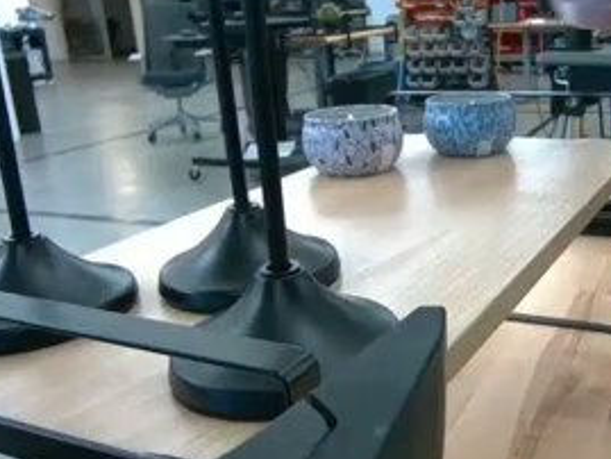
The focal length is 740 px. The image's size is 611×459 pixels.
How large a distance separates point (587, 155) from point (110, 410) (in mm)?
373

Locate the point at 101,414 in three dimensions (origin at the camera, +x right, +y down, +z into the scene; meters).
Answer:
(-0.062, 0.058, 0.253)

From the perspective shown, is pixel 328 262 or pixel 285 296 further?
pixel 328 262

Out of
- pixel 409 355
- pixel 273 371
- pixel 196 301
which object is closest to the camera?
pixel 409 355

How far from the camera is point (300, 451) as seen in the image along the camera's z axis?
0.066 m

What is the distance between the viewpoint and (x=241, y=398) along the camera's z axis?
0.761 ft

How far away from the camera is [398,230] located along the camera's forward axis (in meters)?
0.386

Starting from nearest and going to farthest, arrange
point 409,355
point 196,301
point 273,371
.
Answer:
point 409,355
point 273,371
point 196,301

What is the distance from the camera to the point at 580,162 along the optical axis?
1.569 feet

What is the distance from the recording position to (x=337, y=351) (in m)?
0.237

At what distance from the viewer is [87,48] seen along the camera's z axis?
193.19 inches

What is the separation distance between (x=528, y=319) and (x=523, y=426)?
0.158 metres

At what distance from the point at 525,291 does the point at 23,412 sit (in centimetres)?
19.6

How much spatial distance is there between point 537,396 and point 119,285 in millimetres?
292

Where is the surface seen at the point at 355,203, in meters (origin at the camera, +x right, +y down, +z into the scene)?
(0.031, -0.016, 0.440)

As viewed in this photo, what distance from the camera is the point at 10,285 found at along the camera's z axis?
1.000ft

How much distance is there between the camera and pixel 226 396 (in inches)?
9.24

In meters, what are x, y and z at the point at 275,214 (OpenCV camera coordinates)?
(-0.008, -0.005, 0.247)

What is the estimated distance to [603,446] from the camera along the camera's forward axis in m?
0.409

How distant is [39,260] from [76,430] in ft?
0.295

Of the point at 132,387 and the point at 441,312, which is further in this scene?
the point at 132,387

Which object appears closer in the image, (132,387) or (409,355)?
(409,355)

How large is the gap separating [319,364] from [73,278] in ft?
0.411
